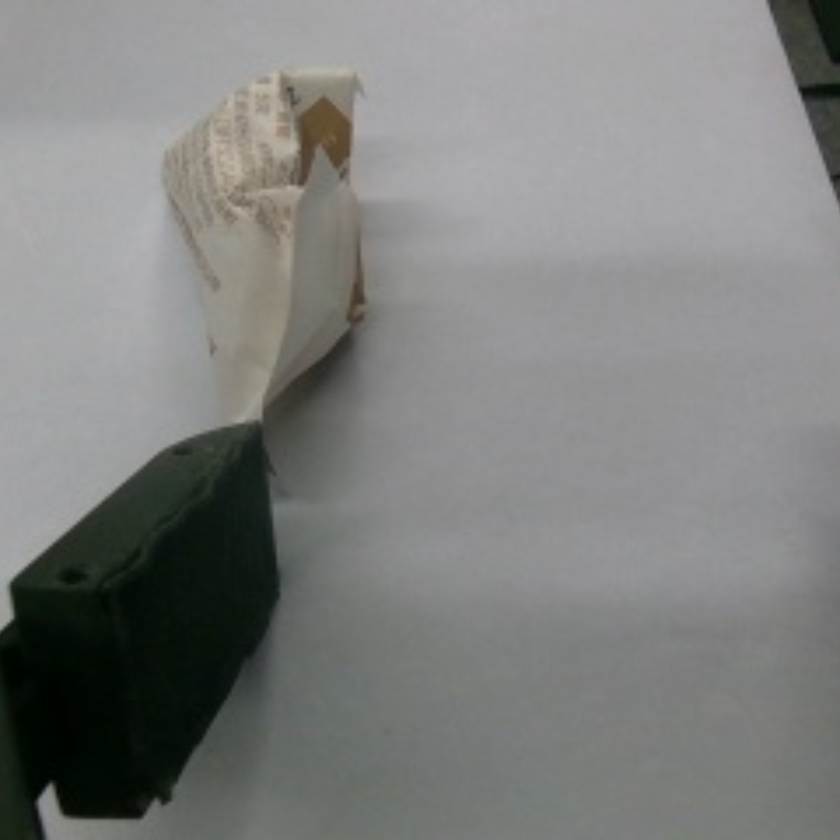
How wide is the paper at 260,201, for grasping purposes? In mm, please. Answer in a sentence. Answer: The breadth of the paper at 260,201 is about 23 millimetres.
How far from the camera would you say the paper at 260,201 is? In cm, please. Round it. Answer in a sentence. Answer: The distance between the lens and the paper at 260,201 is 10 centimetres.
